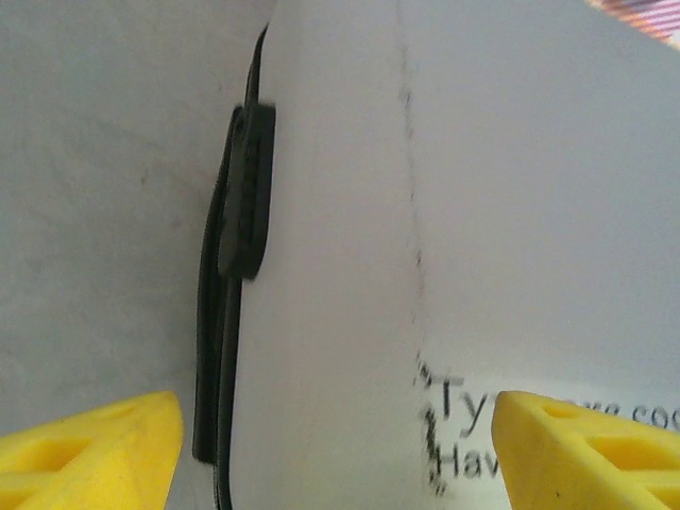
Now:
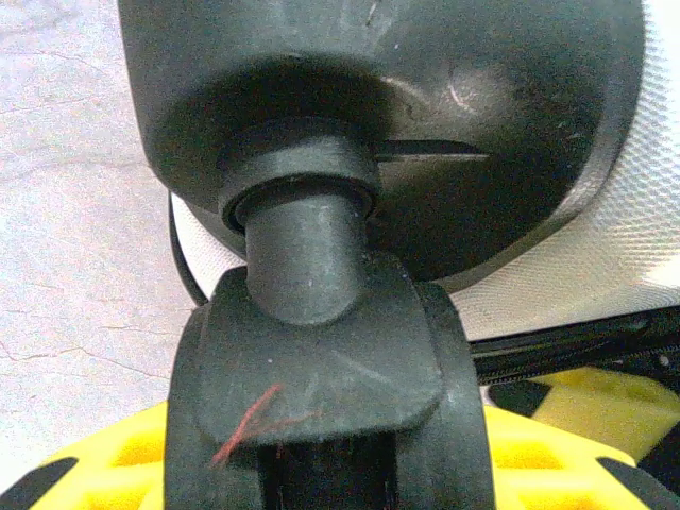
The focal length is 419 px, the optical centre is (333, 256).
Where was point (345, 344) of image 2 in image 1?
out of view
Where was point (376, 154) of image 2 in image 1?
out of view
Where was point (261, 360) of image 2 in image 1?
out of view
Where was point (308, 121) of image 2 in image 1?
out of view
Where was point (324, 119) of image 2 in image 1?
out of view
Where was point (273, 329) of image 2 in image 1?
out of view
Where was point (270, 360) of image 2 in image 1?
out of view
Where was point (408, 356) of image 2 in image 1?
out of view
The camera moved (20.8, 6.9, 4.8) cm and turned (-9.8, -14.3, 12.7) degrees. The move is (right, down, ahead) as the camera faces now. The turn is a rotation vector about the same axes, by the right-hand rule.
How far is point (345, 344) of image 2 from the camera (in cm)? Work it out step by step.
Match in image 1: out of view, so can't triangulate
Estimated depth: about 5.8 cm
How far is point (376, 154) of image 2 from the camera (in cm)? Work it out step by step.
Match in image 1: out of view, so can't triangulate
Estimated depth: about 6.9 cm
